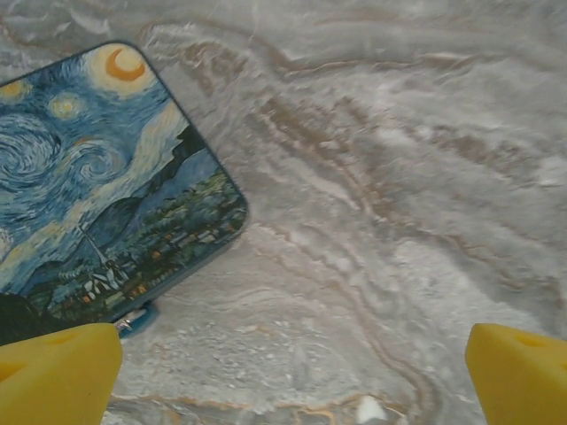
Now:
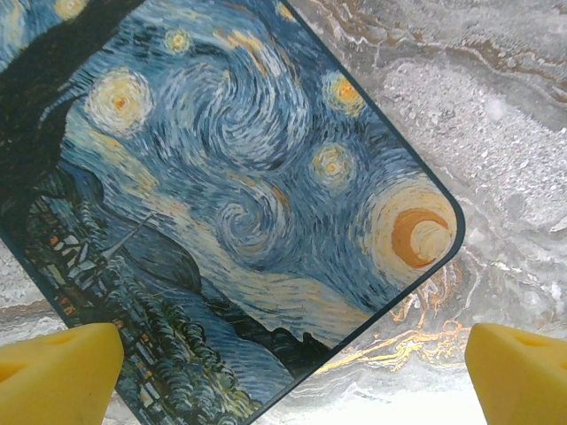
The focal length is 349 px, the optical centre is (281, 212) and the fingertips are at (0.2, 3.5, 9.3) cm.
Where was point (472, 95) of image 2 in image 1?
[448, 269]
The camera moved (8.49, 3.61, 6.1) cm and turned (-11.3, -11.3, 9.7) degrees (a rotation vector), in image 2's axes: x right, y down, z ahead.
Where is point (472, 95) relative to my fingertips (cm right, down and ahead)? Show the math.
In image 1: (448, 269)
Lens distortion: small
With the camera's turn undone = (448, 269) rotated by (11.3, 11.3, -9.7) degrees = (544, 164)
Shift in x = 544 − 472 = 72 px
Pixels from centre = 544 − 281 = 263 px
Depth = (focal length × move right − pixels from centre × move ahead) / shift = (349 × 8.49 − 263 × 6.1) / 72 = (2963.01 − 1604.3) / 72 = 1358.71 / 72 = 18.9 cm
Right of the camera ≈ 10.5 cm
Down from the camera ≈ -6.4 cm
Offset = (right, down, depth) − fingertips = (10.5, -6.4, 18.9) − (0.2, 3.5, 9.3) = (10.3, -9.9, 9.6) cm
Between the fingers? no
